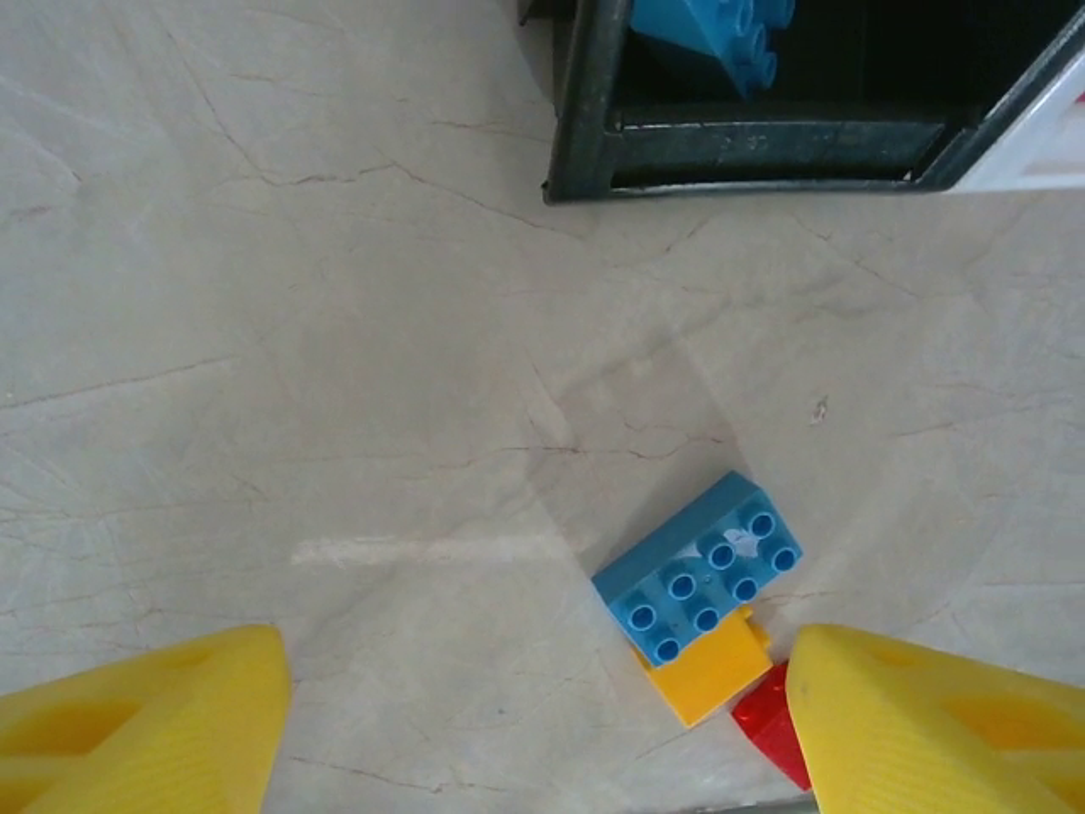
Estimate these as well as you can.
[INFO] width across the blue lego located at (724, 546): 3.6 centimeters
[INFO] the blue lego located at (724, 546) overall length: 6.1 centimeters
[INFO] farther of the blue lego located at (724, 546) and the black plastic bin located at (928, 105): the blue lego
